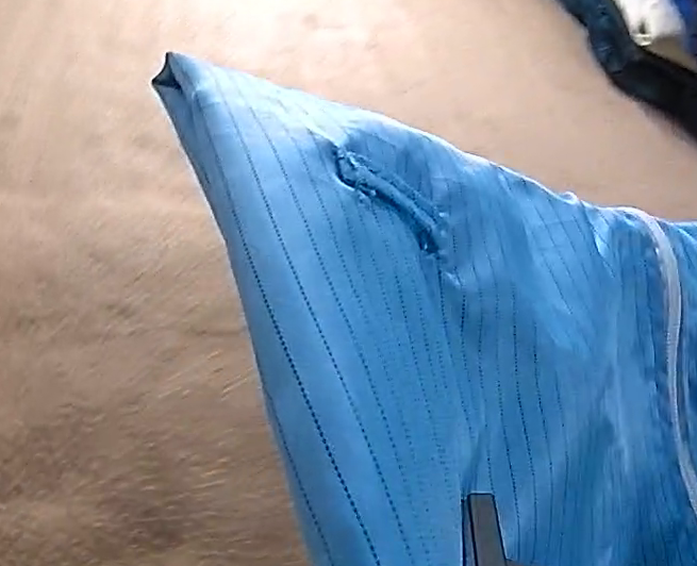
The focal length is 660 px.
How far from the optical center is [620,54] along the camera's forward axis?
21.55 inches

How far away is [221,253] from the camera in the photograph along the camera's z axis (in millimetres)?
277

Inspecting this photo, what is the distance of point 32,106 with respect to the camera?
0.29 meters

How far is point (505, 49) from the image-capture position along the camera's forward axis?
0.51 m

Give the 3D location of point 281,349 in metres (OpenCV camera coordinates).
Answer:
(-0.010, 0.010, 0.097)

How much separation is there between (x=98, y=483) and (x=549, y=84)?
0.45 m

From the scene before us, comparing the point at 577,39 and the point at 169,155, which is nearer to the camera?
the point at 169,155

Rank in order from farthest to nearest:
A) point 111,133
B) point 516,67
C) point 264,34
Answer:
point 516,67 → point 264,34 → point 111,133

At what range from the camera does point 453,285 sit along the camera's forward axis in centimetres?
14.8

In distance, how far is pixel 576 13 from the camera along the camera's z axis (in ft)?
2.04

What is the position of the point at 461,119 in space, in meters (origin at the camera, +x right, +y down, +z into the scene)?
(0.070, -0.106, 0.409)

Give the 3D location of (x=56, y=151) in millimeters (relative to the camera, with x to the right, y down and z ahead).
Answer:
(-135, -62, 279)

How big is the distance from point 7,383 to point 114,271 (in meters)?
0.07

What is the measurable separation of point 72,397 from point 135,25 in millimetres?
244

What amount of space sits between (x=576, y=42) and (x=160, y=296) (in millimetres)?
506

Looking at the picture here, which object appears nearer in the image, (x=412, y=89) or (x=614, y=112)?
(x=412, y=89)

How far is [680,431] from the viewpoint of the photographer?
0.588ft

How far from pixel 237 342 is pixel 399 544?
174mm

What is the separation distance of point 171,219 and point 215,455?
109 mm

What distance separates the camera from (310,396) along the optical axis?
95 mm

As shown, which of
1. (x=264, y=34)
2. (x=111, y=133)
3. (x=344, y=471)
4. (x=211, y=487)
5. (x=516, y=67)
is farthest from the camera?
(x=516, y=67)

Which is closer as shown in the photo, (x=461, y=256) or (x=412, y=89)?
(x=461, y=256)

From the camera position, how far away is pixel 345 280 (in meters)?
0.11
